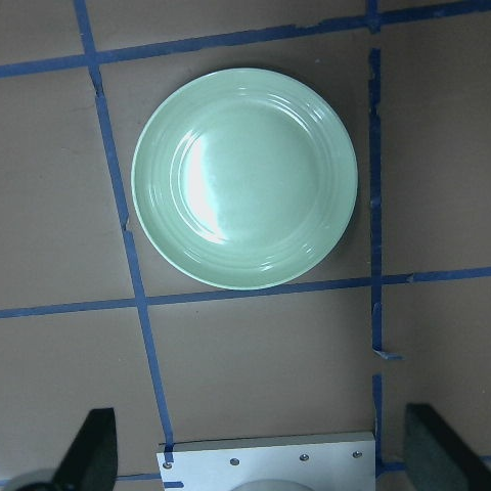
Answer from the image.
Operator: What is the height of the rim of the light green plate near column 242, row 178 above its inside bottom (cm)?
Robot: ~1.1 centimetres.
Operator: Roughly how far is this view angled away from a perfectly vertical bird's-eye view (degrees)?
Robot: ~21°.
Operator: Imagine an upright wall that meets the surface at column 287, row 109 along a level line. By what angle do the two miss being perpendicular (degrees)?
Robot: ~15°.
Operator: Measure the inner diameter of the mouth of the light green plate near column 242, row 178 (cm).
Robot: ~18.6 centimetres.
